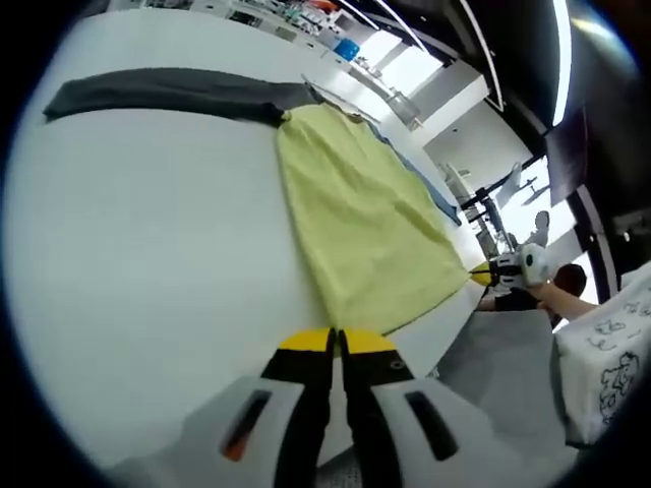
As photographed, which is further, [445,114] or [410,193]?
[445,114]

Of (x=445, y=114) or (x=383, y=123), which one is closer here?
(x=383, y=123)

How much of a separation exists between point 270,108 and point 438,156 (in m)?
5.43

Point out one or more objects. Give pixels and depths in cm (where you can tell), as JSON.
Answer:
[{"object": "long dark gray cloth", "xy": [169, 95]}, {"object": "yellow-green cloth garment", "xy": [358, 218], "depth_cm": 21.6}, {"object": "white bench", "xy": [142, 244]}, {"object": "big white table", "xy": [142, 264]}]

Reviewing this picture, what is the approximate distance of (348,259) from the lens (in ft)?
0.59

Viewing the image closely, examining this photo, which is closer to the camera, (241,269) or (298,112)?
(241,269)

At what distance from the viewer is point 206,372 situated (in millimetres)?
76

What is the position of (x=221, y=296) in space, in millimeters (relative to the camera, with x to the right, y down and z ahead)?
(-62, 32, 102)

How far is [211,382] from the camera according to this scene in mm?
74

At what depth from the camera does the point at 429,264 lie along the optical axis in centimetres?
27.1

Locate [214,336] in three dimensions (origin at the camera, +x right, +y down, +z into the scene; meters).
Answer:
(-0.062, 0.051, 0.089)

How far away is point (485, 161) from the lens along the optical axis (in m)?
3.81

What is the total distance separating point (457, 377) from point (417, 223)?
0.778 ft

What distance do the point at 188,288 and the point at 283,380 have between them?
6.9 centimetres

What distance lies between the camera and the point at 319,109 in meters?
0.32

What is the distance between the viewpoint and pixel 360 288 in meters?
0.17

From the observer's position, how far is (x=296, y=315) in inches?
5.00

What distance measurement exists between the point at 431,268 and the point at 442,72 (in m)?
5.27
